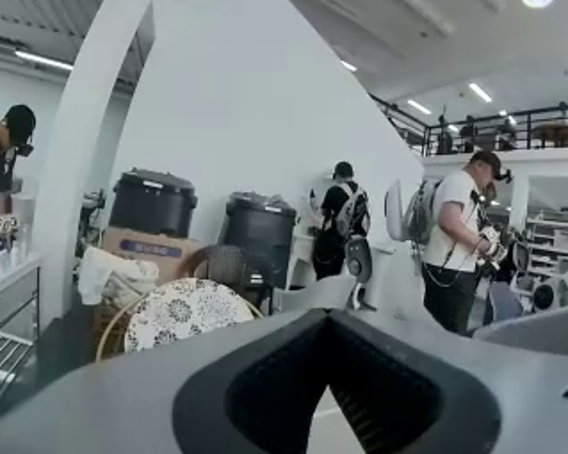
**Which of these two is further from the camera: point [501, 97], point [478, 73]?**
Point [501, 97].

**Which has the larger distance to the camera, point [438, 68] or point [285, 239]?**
Point [438, 68].

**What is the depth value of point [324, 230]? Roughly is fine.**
About 2.5 m.

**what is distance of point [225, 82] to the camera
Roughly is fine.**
About 2.4 m.

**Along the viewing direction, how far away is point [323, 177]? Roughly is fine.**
About 3.0 m.

